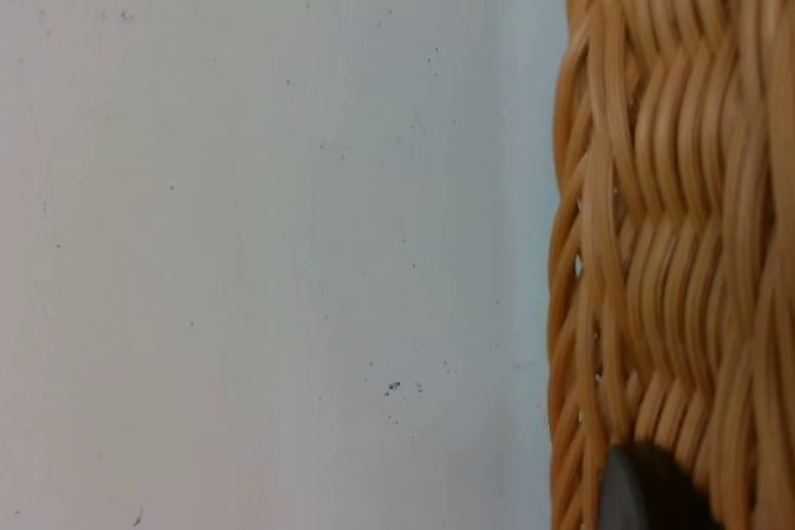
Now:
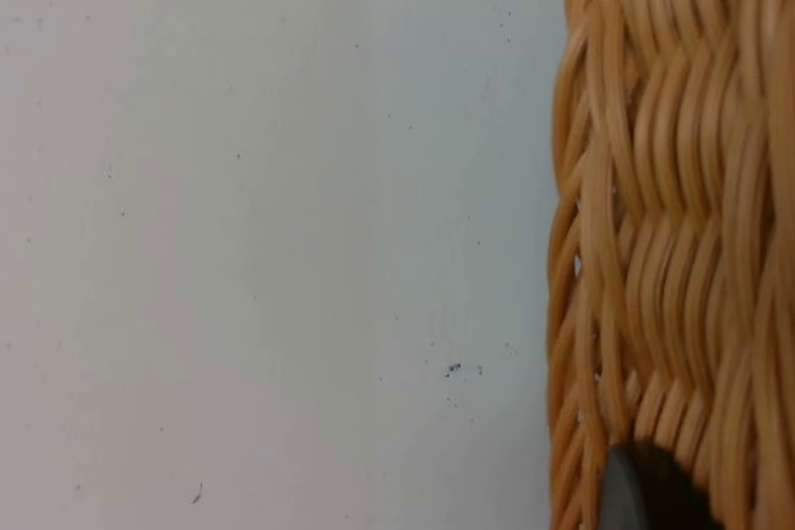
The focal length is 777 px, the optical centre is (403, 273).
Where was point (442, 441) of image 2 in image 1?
[384, 459]
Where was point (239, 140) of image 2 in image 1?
[175, 169]
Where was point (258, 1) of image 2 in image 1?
[191, 37]
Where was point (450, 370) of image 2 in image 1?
[389, 389]
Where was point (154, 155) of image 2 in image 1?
[89, 186]
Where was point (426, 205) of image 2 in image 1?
[362, 229]
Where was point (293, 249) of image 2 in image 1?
[231, 274]
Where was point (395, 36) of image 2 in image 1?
[328, 68]
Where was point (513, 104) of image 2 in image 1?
[446, 132]
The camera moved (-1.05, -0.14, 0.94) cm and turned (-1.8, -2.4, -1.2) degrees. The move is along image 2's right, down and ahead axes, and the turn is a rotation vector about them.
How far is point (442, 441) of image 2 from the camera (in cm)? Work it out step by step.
Match in image 1: (384, 459)
Lens distortion: small
With the camera's turn undone = (384, 459) rotated by (1.8, 2.4, 1.2) degrees = (413, 433)
Disparity in x = 413 - 442 = -29 px
Pixels from centre = 413 - 403 = 10 px
Depth = (focal length * move right - pixels from centre * move ahead) / disparity = (777 * (-1.05) - 10 * 0.94) / (-29) = (-815.85 - 9.4) / (-29) = -825.25 / (-29) = 28.5 cm
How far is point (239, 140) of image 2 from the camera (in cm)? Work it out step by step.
Match in image 1: (175, 169)
Lens distortion: small
With the camera's turn undone = (175, 169) rotated by (1.8, 2.4, 1.2) degrees = (211, 141)
Disparity in x = 211 - 239 = -28 px
Pixels from centre = 211 - 403 = -192 px
Depth = (focal length * move right - pixels from centre * move ahead) / disparity = (777 * (-1.05) - (-192) * 0.94) / (-28) = (-815.85 - (-180.48)) / (-28) = -635.37 / (-28) = 22.7 cm
